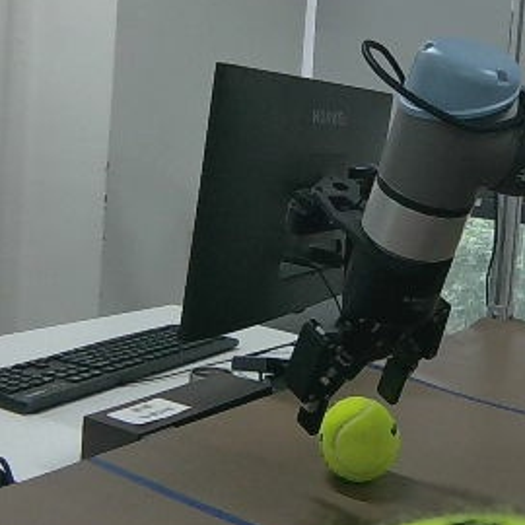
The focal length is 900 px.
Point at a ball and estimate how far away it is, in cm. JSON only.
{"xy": [360, 440], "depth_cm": 72.6}
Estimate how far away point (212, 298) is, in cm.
103.6
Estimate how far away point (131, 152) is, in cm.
240.6
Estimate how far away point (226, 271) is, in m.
1.051
